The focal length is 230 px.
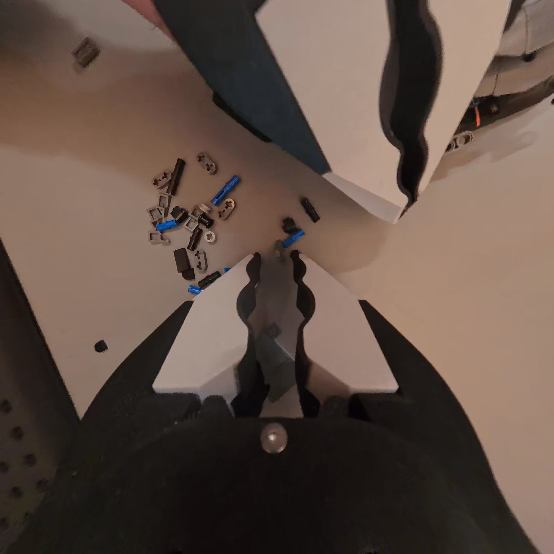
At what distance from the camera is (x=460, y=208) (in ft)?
0.47

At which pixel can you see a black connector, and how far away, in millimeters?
[288,224], 147 millimeters

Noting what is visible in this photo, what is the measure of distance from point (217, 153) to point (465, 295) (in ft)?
0.60

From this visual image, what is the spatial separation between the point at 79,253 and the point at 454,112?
228mm

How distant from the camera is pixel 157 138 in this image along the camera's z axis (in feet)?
0.51

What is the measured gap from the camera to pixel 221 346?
7.4 cm

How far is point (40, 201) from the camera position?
0.17 m

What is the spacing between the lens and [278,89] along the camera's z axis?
53 millimetres

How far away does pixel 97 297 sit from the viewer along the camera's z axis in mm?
174

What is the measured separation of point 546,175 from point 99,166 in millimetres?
283

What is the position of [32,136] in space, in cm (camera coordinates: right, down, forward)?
(-17.4, -10.0, 16.6)

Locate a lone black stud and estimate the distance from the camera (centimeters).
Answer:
(100, 346), 17.4 centimeters

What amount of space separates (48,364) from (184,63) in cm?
23.8

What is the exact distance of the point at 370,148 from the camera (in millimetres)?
72

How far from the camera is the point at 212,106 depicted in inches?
5.93

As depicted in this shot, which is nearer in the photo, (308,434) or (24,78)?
(308,434)

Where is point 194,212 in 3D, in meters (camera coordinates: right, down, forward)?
(-0.056, -0.044, 0.158)

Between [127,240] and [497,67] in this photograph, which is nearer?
[497,67]

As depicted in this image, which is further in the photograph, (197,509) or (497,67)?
(497,67)
